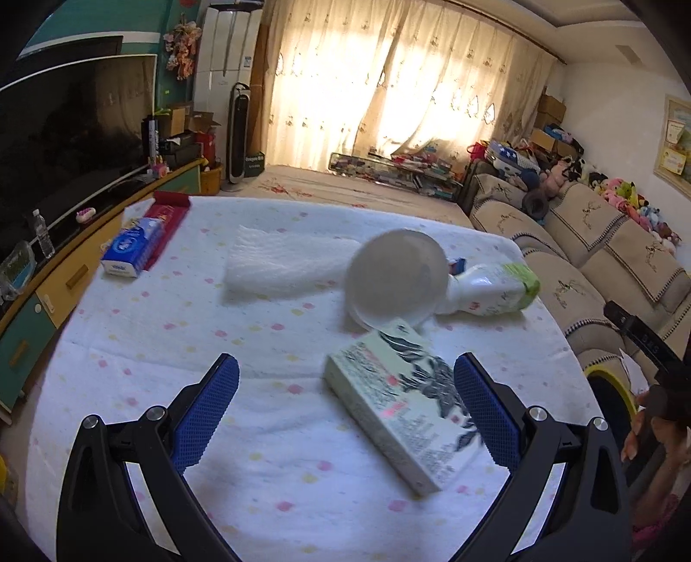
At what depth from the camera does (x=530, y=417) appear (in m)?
0.058

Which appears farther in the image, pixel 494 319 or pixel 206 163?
pixel 206 163

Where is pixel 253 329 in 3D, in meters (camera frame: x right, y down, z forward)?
(-0.074, 0.037, 0.211)

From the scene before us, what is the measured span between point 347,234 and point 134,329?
0.863 ft

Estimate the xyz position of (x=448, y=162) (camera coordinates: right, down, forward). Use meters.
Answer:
(1.086, -1.266, 2.391)

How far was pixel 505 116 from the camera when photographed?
1949 mm

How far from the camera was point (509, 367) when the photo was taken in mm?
222

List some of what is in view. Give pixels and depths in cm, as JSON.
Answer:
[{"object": "white-and-green bottle", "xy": [492, 290], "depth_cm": 24.6}, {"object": "flat printed carton", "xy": [404, 409], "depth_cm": 14.8}, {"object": "blue tissue pack", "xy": [130, 253], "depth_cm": 21.1}, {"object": "tabletop", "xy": [268, 437], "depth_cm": 14.6}, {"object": "white foam sheet", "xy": [281, 264], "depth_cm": 25.4}, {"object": "white bowl", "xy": [395, 277], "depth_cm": 21.7}]

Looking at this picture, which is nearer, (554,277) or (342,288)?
(342,288)

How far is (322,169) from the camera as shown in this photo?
8.380 ft

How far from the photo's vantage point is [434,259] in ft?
0.706

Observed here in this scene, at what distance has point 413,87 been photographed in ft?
6.512

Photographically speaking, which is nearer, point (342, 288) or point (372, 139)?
point (342, 288)

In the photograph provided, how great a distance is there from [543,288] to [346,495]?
1324 mm

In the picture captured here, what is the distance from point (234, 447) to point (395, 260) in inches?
7.14

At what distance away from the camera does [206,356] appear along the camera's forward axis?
0.593ft

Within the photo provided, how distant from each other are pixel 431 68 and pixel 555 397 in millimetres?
2797

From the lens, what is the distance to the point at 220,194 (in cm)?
196.0
